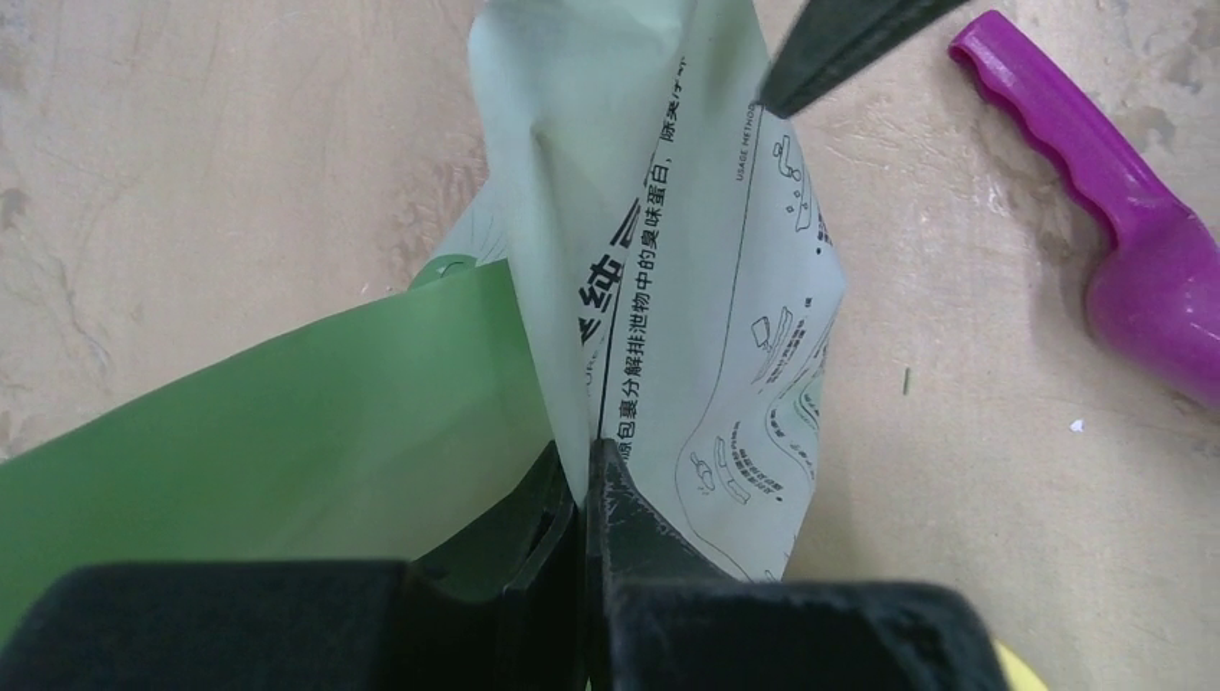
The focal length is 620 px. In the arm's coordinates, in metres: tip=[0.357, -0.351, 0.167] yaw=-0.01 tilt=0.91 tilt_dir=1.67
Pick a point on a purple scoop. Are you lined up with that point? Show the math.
Purple scoop: pixel (1154, 287)
Going straight down, the gripper lands at: (645, 424)
Gap right in the image ≈ 0.198 m
Gap up in the image ≈ 0.056 m
Image right, in the arm's axes = (cos(yaw), sin(yaw)) = (cos(-0.01), sin(-0.01)) = (1.000, -0.010)
Image up, in the arm's axes = (-sin(yaw), cos(yaw)) = (0.010, 1.000)
Move = gap right × image right + gap up × image up = 0.198 × (1.000, -0.010) + 0.056 × (0.010, 1.000) = (0.199, 0.054) m
Goal = tip + move = (0.357, -0.351) + (0.199, 0.054) = (0.556, -0.297) m
Length of the move = √(0.199² + 0.054²) = 0.206 m
Lined up (within 0.02 m)? 0.206 ≥ 0.02, so no
